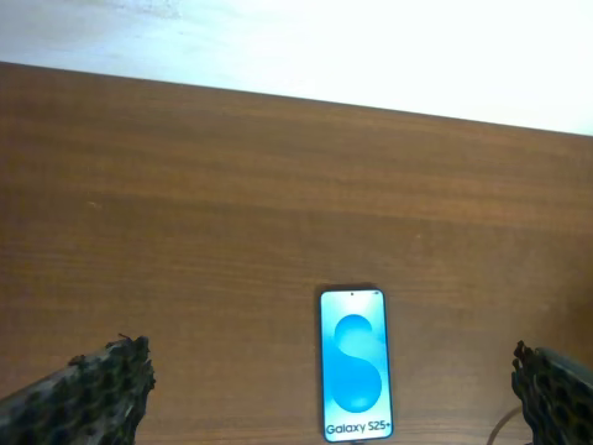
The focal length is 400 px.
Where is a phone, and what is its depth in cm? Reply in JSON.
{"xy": [356, 366], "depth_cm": 43.9}
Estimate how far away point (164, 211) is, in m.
0.46
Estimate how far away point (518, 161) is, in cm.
55.4
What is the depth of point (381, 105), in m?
0.53
